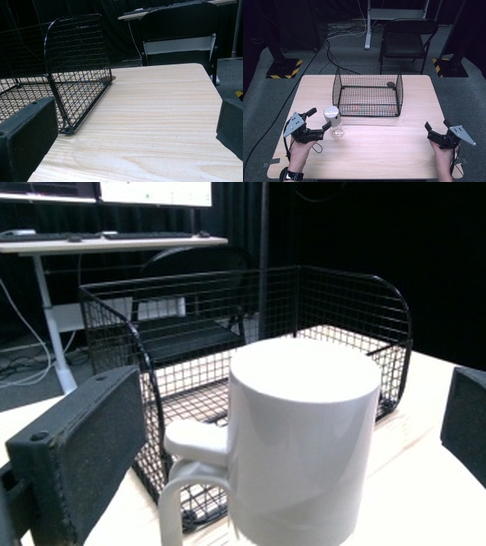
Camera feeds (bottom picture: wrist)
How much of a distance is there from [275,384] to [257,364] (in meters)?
0.02

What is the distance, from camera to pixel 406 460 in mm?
338

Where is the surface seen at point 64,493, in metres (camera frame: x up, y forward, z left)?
(-0.024, 0.062, 0.032)

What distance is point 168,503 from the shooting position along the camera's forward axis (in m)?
0.16

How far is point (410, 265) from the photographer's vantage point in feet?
4.00

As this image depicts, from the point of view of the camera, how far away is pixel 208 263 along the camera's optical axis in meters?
1.10

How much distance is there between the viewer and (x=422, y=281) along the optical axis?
119.5cm

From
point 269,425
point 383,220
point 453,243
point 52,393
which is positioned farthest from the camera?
point 52,393

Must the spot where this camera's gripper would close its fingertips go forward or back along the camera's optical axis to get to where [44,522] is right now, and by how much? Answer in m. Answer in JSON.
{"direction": "back", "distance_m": 0.050}

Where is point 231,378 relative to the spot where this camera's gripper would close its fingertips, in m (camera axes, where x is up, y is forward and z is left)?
(0.002, 0.004, 0.020)

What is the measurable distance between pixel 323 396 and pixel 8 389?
2.12 meters

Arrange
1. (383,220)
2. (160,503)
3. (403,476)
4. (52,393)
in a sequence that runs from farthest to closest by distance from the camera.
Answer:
1. (52,393)
2. (383,220)
3. (403,476)
4. (160,503)

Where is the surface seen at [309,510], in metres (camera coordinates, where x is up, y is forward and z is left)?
(-0.051, 0.114, -0.023)

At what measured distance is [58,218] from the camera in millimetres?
1817

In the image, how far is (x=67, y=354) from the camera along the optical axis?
214.0 centimetres

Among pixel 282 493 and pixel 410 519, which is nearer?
pixel 282 493

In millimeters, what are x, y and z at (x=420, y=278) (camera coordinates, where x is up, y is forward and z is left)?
(325, 1203, -670)

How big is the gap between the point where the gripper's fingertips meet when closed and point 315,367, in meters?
0.01

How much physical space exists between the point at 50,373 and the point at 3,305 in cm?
44.0

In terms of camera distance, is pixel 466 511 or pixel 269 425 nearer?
pixel 269 425

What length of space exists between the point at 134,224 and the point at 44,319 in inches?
30.16

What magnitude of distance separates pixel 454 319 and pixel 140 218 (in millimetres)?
1761

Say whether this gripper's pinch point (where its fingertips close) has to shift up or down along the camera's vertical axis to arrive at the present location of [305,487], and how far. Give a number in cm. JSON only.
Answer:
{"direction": "down", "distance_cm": 3.5}

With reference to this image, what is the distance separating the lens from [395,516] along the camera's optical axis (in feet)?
0.90

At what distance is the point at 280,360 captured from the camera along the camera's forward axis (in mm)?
124

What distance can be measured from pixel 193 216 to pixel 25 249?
100.6cm

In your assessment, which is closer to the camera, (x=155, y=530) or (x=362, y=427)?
(x=362, y=427)
